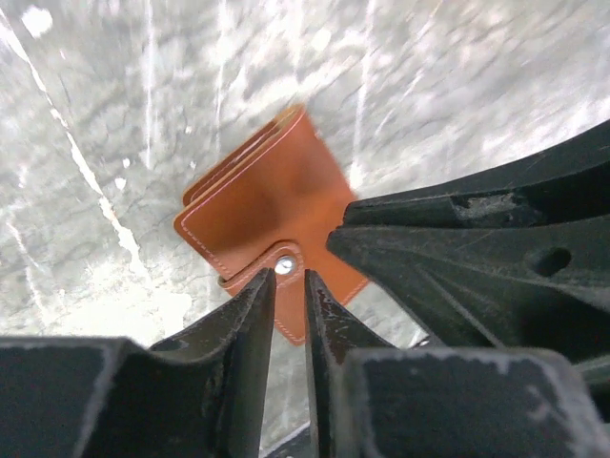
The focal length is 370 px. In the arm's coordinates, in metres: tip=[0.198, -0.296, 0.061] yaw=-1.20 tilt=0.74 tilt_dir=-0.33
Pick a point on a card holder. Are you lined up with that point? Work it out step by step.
Card holder: pixel (265, 209)
Going straight down, the gripper lands at: (273, 252)
Error right in the image ≈ -0.003 m
Error up in the image ≈ 0.020 m
Image right, in the arm's axes = (cos(yaw), sin(yaw)) = (cos(-1.20), sin(-1.20)) = (0.362, -0.932)
Image up, in the arm's axes = (-sin(yaw), cos(yaw)) = (0.932, 0.362)
Move = error right × image right + error up × image up = -0.003 × (0.362, -0.932) + 0.020 × (0.932, 0.362) = (0.018, 0.010) m
Target = tip + move = (0.198, -0.296) + (0.018, 0.010) = (0.216, -0.286) m
Length of the move = √(0.018² + 0.010²) = 0.021 m
Lined up (within 0.02 m)? 0.021 ≥ 0.02, so no
